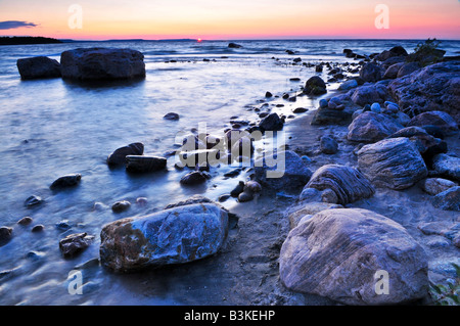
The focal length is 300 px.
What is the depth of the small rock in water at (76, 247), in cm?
299.0
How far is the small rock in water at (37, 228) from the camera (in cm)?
334.8
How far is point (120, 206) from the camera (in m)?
3.78
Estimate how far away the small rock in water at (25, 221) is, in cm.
350.9
